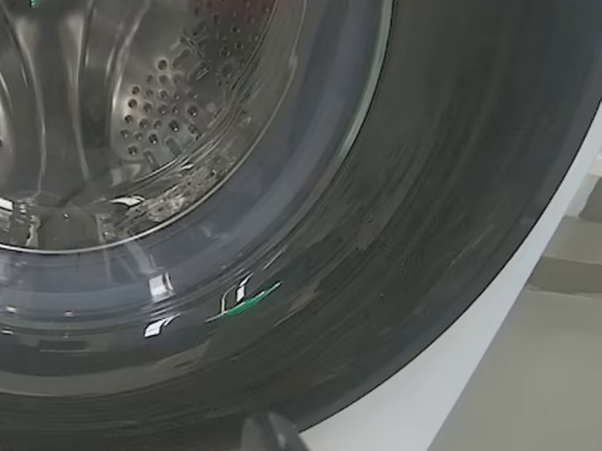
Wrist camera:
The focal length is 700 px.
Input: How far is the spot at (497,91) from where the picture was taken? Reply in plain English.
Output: Looks like 37.6 centimeters.
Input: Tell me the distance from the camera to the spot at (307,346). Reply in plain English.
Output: I'd say 41.5 centimeters.
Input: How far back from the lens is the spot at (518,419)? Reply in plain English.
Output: 111.2 centimeters or so.
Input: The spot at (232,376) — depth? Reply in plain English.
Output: Looks like 41.1 centimeters.
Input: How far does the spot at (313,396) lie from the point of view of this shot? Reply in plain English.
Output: Around 42.5 centimeters.
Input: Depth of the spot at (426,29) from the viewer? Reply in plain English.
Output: The spot at (426,29) sits about 36.6 centimeters away.
